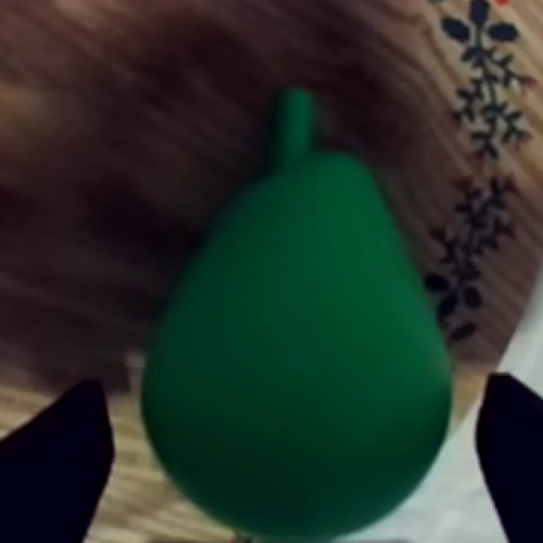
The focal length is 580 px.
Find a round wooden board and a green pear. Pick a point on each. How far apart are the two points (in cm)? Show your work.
Round wooden board: pixel (32, 114), depth ≈ 11.1 cm
Green pear: pixel (296, 387), depth ≈ 9.6 cm
Offset in the image plane ≈ 7.9 cm
Depth offset = 11.1 - 9.6 = 1.5 cm
Distance = √(offset in the image plane² + depth offset²) = √(7.9² + 1.5²) = 8.0 cm
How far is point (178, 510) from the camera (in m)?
0.17
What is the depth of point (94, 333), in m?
0.14
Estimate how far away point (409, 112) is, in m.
0.12
